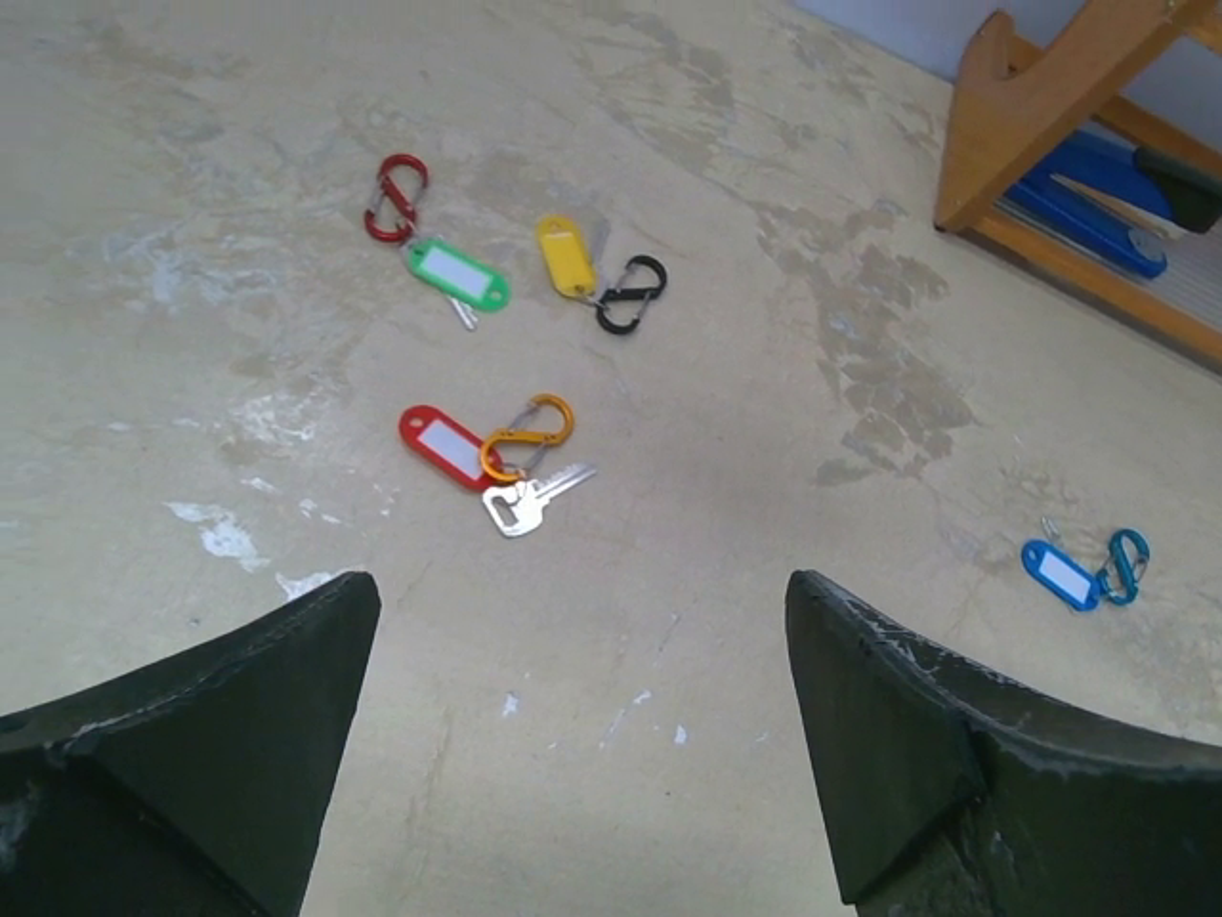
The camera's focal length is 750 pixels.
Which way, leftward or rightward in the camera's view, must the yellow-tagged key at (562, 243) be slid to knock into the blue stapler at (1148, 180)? Rightward
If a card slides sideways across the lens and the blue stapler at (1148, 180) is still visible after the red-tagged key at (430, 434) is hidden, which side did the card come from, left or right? Left
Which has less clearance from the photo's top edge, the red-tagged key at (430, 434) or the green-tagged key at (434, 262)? The green-tagged key
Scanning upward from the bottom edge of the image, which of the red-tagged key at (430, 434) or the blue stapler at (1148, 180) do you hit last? The blue stapler
